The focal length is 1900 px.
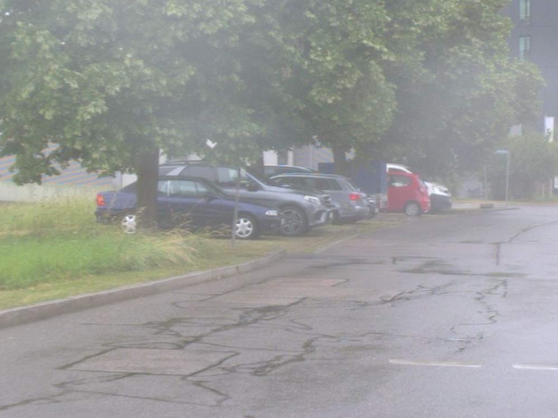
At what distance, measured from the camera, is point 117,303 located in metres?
19.6

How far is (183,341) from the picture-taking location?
16447 millimetres

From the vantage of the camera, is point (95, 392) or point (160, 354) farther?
point (160, 354)

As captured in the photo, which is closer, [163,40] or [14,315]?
[14,315]

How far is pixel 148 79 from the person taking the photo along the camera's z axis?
93.5 feet

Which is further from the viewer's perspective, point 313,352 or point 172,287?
point 172,287

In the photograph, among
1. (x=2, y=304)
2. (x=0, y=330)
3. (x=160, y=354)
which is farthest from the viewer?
(x=2, y=304)

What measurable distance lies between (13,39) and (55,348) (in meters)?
15.1

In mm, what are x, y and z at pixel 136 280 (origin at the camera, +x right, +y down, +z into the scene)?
(-1681, 839, 22505)

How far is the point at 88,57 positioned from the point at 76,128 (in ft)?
5.74

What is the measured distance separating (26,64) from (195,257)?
5155 millimetres

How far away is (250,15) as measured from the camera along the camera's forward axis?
29.3m

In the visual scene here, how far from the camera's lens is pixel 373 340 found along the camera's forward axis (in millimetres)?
17088

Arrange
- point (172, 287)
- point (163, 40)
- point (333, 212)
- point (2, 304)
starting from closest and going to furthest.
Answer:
point (2, 304) < point (172, 287) < point (163, 40) < point (333, 212)

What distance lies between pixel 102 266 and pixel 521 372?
31.7 ft

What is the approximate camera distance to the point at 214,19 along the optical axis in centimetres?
3033

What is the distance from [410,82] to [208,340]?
36184mm

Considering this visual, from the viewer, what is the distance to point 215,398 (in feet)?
41.7

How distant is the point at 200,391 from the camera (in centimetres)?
1299

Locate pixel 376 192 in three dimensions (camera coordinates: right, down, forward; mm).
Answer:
(2690, -457, 52432)

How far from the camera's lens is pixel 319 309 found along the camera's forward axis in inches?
788

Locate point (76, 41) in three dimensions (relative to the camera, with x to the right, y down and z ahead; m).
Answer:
(-3.08, -2.54, 29.04)

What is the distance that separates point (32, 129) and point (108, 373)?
21546 millimetres
